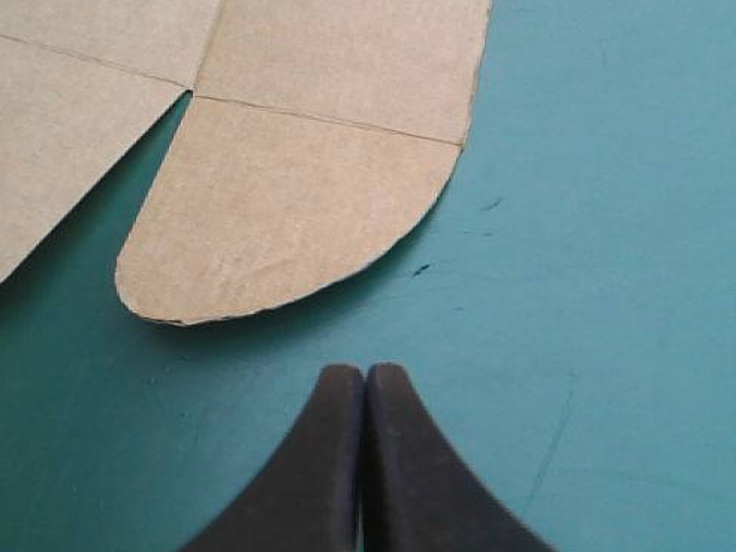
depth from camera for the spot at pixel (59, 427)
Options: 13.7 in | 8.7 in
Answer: 8.7 in
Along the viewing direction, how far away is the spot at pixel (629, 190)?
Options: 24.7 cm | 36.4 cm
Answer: 24.7 cm
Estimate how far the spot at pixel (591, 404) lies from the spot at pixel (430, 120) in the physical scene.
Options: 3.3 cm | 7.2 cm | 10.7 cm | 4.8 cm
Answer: 10.7 cm
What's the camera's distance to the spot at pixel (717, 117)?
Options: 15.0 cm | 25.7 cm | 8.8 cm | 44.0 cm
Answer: 25.7 cm
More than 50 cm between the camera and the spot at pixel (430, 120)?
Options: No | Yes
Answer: No
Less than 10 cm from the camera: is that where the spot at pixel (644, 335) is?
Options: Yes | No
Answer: No
